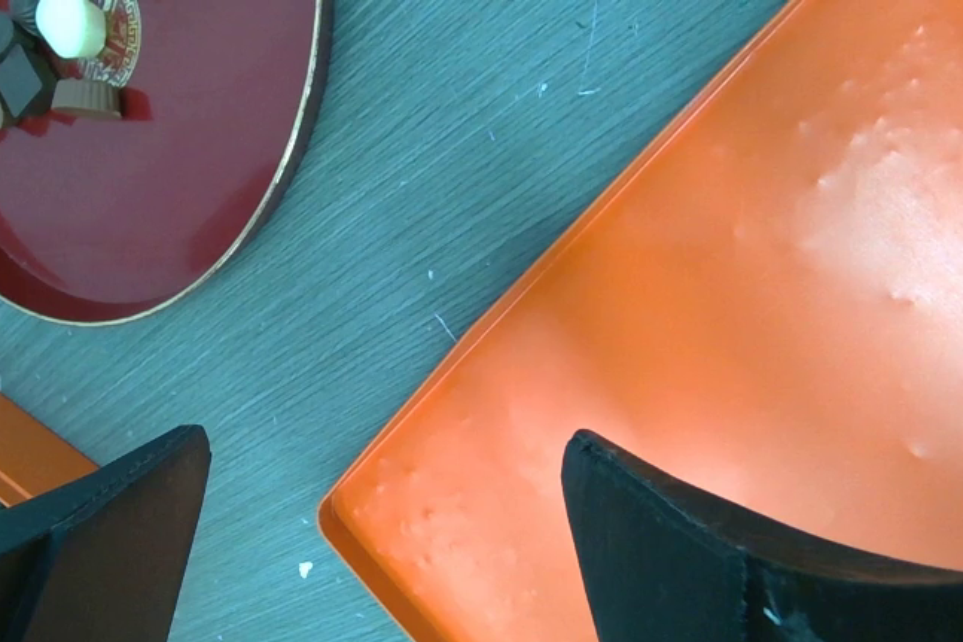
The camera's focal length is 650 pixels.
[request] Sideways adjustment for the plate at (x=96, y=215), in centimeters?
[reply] left: 15.9 centimeters
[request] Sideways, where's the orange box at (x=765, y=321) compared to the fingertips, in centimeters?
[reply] right: 14.1 centimeters
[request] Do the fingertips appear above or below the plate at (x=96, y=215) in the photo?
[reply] below
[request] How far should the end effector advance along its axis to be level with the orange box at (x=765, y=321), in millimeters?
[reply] approximately 82 millimeters
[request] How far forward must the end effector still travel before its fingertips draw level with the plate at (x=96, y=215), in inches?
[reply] approximately 8.2 inches
